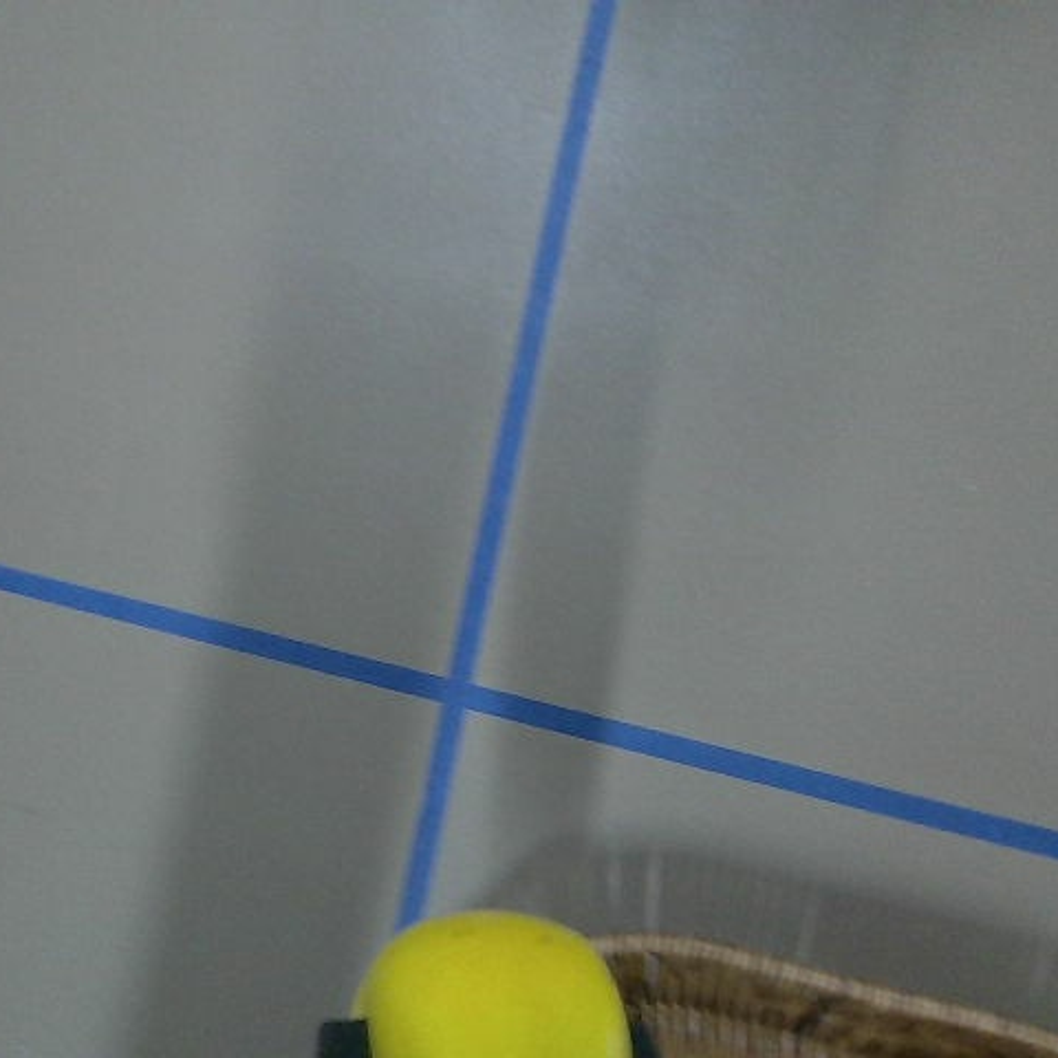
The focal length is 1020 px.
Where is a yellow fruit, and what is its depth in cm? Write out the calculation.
Location: (474, 981)
Endpoints: (362, 984), (613, 984)
Size in pixels = 613 − 362 = 251 px
True size ≈ 4.0 cm
Depth = focal length × true size ÷ size in pixels = 1020 × 4.0 ÷ 251 = 16.3 cm
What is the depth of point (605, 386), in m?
0.42
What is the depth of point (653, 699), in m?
0.41
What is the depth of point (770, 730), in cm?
40.7
